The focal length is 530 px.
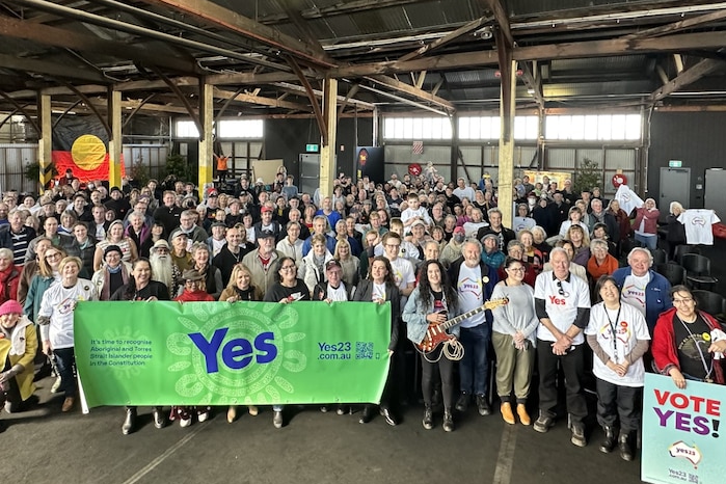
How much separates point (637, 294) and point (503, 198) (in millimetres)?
5330

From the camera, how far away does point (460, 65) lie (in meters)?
10.6

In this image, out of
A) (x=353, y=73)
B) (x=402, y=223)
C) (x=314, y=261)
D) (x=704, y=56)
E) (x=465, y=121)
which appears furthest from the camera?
(x=465, y=121)

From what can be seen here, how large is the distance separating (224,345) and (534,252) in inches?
145

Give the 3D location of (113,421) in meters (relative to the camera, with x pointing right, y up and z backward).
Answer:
(-2.35, -1.69, -4.81)

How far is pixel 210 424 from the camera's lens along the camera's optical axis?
15.9ft

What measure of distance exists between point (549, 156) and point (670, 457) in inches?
772

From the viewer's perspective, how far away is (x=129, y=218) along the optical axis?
715 centimetres

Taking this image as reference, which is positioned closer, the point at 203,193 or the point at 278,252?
the point at 278,252

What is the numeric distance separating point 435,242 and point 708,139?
18.6 metres

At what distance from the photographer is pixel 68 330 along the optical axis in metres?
4.83

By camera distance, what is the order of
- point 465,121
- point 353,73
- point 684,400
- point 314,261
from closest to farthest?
point 684,400 < point 314,261 < point 353,73 < point 465,121

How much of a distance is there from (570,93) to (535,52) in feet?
38.2

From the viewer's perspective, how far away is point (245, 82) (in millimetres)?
12873

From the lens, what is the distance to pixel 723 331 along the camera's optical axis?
460 centimetres

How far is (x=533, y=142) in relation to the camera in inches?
884

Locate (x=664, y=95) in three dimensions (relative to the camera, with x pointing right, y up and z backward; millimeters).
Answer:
(9049, 4414, -16701)

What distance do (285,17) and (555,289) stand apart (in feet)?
23.5

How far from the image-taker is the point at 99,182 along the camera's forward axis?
568 inches

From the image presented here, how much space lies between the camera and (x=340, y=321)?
4.90m

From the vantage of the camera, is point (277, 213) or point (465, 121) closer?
point (277, 213)

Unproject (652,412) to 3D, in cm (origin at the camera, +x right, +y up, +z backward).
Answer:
(219, -130, -412)

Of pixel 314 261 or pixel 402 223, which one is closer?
pixel 314 261
